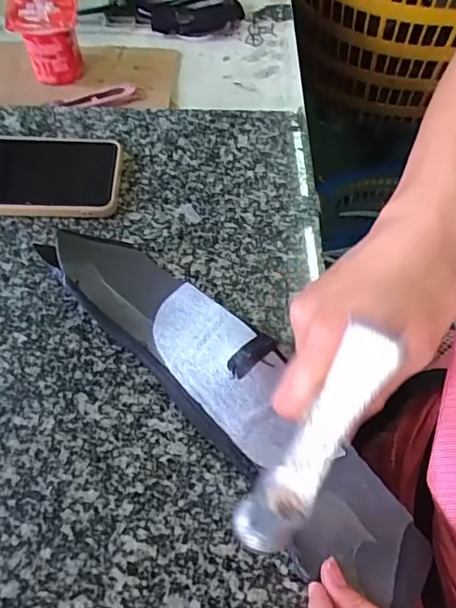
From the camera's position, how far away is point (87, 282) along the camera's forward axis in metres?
0.355

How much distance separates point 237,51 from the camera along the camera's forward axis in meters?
0.557

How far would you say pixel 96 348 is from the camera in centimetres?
35.6

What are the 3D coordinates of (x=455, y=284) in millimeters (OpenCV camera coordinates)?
(113, -9, 256)

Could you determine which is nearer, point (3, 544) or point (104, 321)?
point (3, 544)

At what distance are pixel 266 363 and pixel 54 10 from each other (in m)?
0.386

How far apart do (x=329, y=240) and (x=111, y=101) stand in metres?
0.752

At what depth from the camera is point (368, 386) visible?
0.192 meters

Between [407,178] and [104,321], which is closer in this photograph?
[407,178]

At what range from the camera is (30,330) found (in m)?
0.361

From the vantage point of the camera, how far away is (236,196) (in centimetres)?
43.1

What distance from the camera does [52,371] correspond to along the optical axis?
0.346m

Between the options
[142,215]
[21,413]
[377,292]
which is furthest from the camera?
[142,215]

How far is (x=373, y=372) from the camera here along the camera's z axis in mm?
188

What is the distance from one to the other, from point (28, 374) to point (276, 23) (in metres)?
0.473

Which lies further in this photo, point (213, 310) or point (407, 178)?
point (213, 310)

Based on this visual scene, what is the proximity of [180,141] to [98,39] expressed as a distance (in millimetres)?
204

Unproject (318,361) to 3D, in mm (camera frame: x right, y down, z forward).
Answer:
(42, 27, 242)

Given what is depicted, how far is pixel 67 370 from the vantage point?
1.139 ft

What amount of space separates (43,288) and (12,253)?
42mm

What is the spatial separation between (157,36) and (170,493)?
472 mm

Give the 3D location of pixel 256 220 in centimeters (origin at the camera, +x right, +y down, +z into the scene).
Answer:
(2.3, -6.8, 41.9)

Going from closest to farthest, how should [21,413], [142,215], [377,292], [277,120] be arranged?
[377,292] → [21,413] → [142,215] → [277,120]
